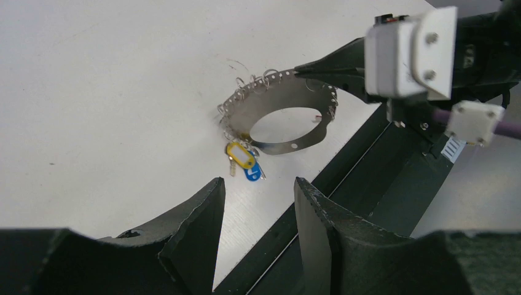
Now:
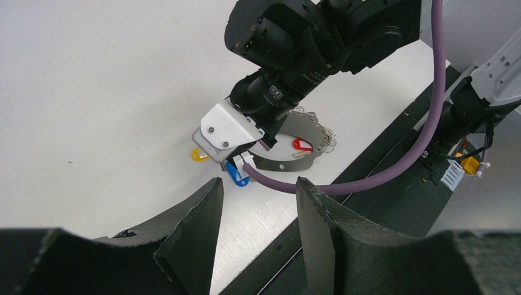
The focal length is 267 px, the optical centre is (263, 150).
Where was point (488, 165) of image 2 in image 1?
[491, 134]
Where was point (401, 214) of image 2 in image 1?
[400, 191]
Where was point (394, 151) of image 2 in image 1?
[393, 125]
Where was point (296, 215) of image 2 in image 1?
[292, 201]
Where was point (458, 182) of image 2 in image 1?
[459, 153]
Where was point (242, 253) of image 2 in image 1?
[239, 244]
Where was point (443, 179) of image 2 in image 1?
[443, 152]
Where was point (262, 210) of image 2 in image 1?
[257, 198]
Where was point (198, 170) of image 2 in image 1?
[188, 162]
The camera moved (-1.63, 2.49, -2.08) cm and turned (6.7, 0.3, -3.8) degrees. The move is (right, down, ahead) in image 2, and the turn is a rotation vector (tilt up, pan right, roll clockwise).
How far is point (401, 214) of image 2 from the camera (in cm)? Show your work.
Same point in image 1: (400, 191)
Lens distortion: small
Without the rotation = (400, 191) rotated by (-6.7, -0.3, 3.8) degrees = (398, 233)
Shift in y = 233 - 214 = 19 px
Pixels from centre = 233 - 150 = 83 px
Depth = (focal length · move down - pixels from centre · move ahead) / shift = (267 · 2.49 - 83 · (-2.08)) / 19 = (664.83 - (-172.64)) / 19 = 837.47 / 19 = 44.1 cm
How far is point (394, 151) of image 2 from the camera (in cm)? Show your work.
Same point in image 1: (393, 125)
Lens distortion: small
Without the rotation = (393, 125) rotated by (-6.7, -0.3, 3.8) degrees = (391, 165)
Shift in y = 165 - 151 = 14 px
Pixels from centre = 165 - 150 = 15 px
Depth = (focal length · move down - pixels from centre · move ahead) / shift = (267 · 2.49 - 15 · (-2.08)) / 14 = (664.83 - (-31.2)) / 14 = 696.03 / 14 = 49.7 cm
